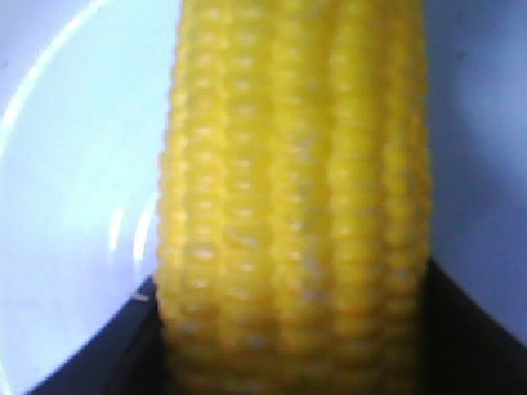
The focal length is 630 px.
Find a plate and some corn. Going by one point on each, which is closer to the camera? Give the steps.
Plate: pixel (17, 219), depth ~ 15.6 cm
Corn: pixel (294, 205), depth ~ 8.9 cm
Compare the depths: 8.9 < 15.6
Closer: corn
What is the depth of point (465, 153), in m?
0.137
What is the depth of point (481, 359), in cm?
8.2
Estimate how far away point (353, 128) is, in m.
0.092
